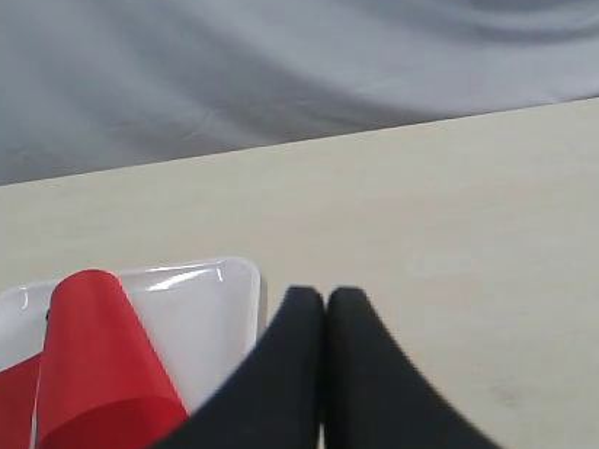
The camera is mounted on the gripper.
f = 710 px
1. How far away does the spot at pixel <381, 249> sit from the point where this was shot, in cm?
51.5cm
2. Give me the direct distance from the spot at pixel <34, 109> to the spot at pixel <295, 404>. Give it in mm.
760mm
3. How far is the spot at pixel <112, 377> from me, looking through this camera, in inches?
15.2in
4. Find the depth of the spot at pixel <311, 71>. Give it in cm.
75.5cm
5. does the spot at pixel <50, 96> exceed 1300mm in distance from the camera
No
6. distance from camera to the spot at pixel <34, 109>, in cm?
77.3cm
